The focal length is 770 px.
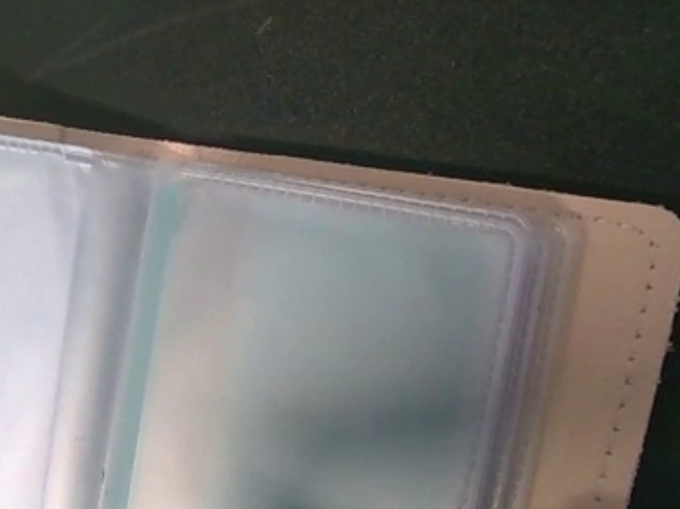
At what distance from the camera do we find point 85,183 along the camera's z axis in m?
0.122

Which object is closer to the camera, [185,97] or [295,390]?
[295,390]

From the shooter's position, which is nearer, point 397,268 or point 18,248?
point 397,268

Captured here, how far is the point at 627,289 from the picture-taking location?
3.83 inches

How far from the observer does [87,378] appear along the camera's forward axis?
4.82 inches

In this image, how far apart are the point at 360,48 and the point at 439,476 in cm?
6.3

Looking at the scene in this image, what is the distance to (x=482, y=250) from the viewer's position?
0.100 m

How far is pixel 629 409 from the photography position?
3.77 inches

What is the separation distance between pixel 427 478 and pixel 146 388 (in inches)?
1.83

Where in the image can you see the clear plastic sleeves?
(321, 433)

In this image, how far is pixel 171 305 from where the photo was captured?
0.117 metres

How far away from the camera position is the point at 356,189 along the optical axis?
4.21 inches

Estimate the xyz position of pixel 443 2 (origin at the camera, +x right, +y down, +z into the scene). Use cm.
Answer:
(1.4, -3.5, 11.3)

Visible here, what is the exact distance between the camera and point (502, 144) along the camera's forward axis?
10.8 centimetres

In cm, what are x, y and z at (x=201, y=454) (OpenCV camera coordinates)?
(-2.1, 3.0, 11.3)

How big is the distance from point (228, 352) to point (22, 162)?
0.049 metres

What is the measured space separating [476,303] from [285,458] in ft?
0.114
